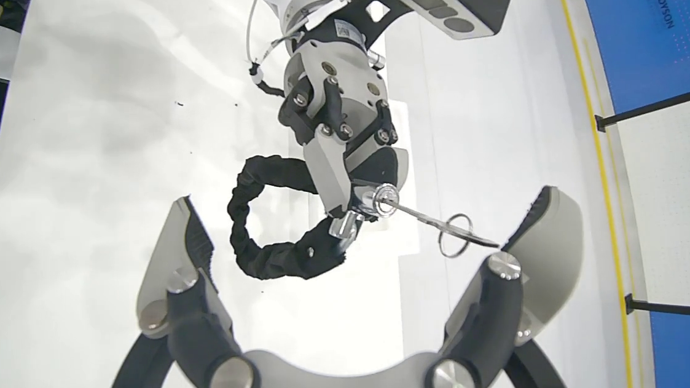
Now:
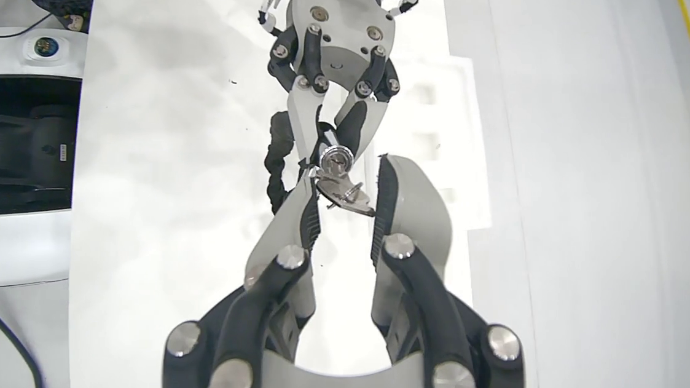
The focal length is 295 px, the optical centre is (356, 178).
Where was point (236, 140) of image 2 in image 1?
[179, 163]
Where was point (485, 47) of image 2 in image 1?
[417, 83]
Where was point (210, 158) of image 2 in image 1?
[149, 181]
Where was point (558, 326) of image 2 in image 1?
hidden
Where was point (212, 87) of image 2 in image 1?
[156, 108]
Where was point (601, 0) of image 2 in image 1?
[514, 53]
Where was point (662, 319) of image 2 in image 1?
[558, 327]
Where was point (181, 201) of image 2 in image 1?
[114, 224]
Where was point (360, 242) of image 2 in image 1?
hidden
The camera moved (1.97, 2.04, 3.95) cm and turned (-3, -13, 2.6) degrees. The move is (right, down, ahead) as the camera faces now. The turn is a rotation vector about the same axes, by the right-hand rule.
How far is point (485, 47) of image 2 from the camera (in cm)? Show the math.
Match in image 1: (417, 83)
Lens distortion: small
Without the rotation = (417, 83) rotated by (3, 13, -2.6) degrees = (488, 53)
Parallax in y = 53 − 47 = 6 px, too small to triangulate
Depth ≈ 133.7 cm
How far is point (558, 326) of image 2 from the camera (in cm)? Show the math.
Match in image 1: hidden, so can't triangulate
Depth ≈ 123.5 cm
